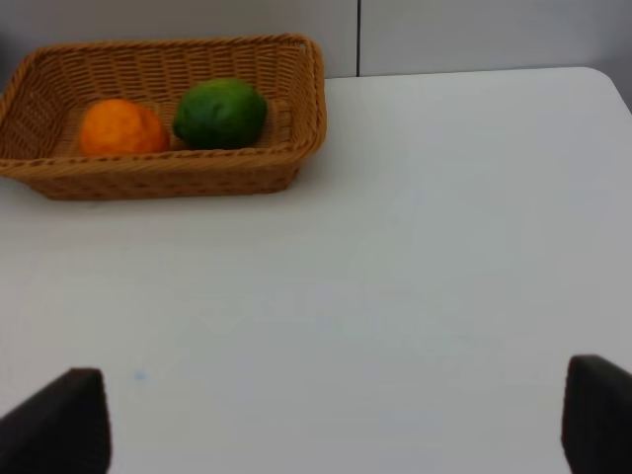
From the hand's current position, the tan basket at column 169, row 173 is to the left.
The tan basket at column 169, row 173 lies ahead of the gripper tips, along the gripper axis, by forty centimetres.
